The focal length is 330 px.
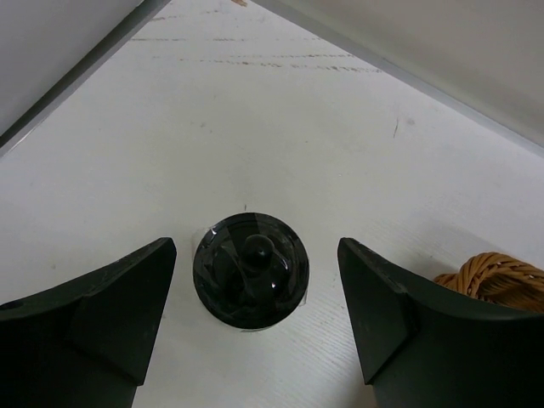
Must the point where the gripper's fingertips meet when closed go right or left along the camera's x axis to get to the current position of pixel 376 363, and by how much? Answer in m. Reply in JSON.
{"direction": "right", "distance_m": 0.038}

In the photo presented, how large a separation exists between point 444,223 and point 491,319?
0.990 ft

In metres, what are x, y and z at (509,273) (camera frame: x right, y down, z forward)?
(0.179, 0.047, 0.240)

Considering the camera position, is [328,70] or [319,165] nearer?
[319,165]

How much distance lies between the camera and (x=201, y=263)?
17.1cm

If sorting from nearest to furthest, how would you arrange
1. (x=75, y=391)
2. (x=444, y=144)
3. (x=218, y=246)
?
1. (x=75, y=391)
2. (x=218, y=246)
3. (x=444, y=144)

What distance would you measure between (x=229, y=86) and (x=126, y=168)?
0.443ft

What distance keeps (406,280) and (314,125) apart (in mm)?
268

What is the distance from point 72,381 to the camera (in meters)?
0.074

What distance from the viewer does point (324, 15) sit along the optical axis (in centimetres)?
39.4

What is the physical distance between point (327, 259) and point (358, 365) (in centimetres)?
8.8

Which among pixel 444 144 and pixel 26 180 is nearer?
pixel 26 180

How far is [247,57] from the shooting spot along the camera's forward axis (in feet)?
1.180

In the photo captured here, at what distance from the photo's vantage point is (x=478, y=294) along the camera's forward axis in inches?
11.22

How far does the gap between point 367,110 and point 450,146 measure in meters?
0.096

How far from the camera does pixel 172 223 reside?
0.288 m

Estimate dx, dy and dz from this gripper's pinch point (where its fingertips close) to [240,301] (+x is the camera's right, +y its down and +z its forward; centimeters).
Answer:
(-0.8, 3.0, 1.6)

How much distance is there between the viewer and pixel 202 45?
35.8cm

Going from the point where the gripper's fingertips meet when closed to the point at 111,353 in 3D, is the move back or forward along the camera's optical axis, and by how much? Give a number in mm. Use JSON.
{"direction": "back", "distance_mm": 59}

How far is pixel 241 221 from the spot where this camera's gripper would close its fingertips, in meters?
0.038

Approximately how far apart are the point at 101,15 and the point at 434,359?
43.9 centimetres

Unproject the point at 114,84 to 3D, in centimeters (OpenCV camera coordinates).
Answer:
(-15.1, -12.4, 32.9)

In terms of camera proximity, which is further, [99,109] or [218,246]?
[99,109]

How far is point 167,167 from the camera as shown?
1.001ft

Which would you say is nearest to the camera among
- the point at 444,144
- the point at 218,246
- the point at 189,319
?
the point at 218,246

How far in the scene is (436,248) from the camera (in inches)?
12.09

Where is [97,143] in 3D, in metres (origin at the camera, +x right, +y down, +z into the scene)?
(-0.156, -0.061, 0.306)
